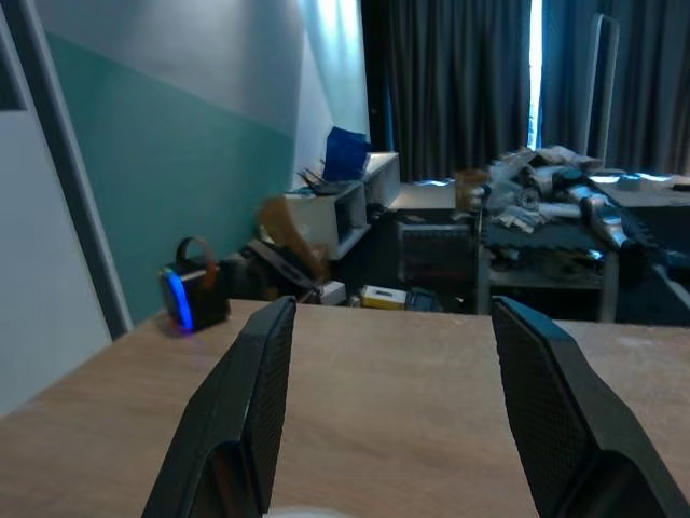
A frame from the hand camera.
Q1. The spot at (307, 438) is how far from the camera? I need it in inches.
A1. About 14.1 in from the camera.

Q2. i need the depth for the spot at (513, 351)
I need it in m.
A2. 0.097 m from the camera.

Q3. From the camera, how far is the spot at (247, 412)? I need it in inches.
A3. I'd estimate 2.8 in.

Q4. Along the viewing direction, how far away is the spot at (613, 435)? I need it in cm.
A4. It's roughly 6.7 cm from the lens.

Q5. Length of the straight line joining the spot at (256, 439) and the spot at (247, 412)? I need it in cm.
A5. 0.6 cm or so.

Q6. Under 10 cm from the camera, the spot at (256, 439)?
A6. yes

